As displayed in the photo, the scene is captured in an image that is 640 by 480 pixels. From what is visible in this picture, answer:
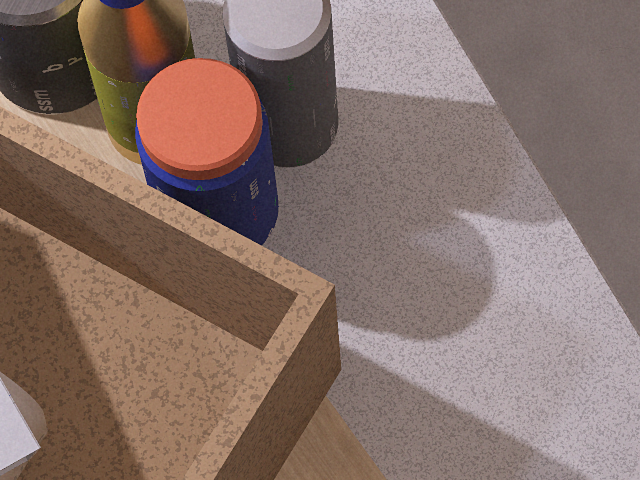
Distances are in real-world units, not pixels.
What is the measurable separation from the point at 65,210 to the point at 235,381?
0.124 meters

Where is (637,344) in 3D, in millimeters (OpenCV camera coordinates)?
(164, 54, 1173)

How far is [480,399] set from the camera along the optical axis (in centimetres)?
116.5

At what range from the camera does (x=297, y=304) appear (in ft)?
3.472

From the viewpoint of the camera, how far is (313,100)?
3.772 feet

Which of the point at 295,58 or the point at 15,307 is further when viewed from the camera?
the point at 15,307

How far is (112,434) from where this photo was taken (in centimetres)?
116.0

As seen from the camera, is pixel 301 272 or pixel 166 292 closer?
pixel 301 272

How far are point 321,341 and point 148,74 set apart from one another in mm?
158

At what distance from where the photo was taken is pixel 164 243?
1106 millimetres

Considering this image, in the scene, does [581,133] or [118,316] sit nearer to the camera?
[118,316]

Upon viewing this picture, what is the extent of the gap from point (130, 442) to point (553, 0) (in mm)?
948

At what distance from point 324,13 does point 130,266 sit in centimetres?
17.3

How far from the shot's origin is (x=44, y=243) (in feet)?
3.943

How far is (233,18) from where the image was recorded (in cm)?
110.2

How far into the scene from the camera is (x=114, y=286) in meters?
1.191

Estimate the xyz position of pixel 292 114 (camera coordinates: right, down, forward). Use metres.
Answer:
(-0.014, -0.064, 1.154)
